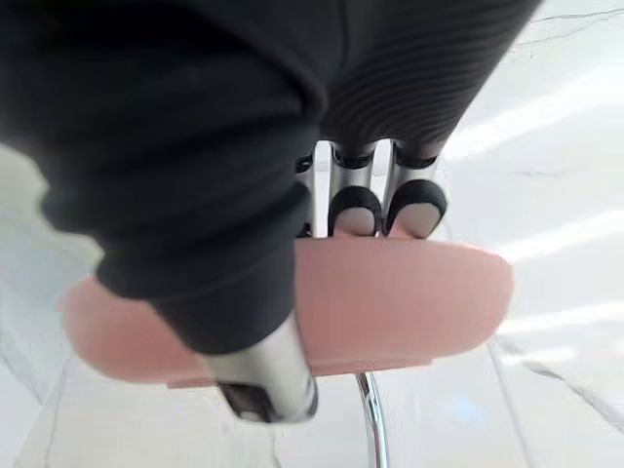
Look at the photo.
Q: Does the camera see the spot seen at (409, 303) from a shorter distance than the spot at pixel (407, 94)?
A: no
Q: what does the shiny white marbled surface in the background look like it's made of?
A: it looks like polished marble or marble-look tile.
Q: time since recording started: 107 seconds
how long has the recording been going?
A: it's been going for 107 seconds.
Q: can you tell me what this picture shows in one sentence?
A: a black and silver robotic hand is holding a smooth pink object in front of a glossy white marbled surface, with a thin shiny metal piece visible below it.
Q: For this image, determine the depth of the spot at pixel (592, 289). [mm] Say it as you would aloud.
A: three hundred sixty-two millimetres
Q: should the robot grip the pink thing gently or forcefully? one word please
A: gently
